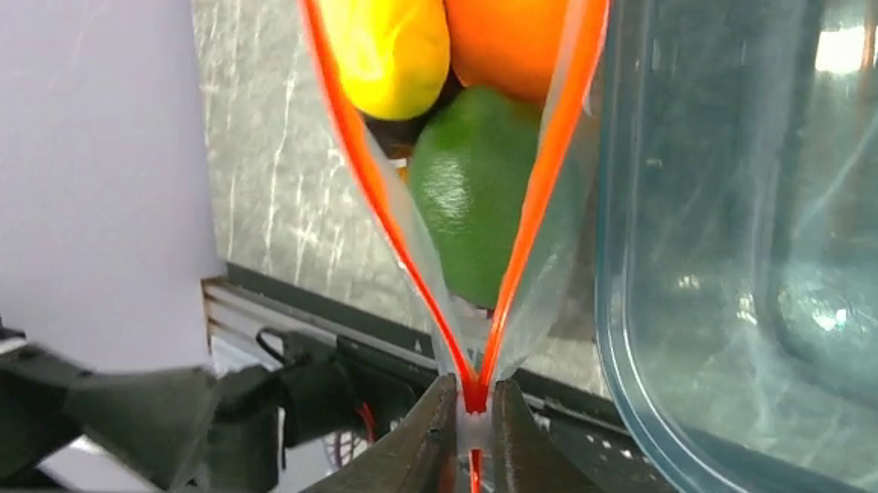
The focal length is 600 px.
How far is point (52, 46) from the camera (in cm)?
54.4
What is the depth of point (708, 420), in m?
0.298
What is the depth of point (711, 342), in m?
0.289
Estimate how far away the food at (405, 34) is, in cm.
18.7
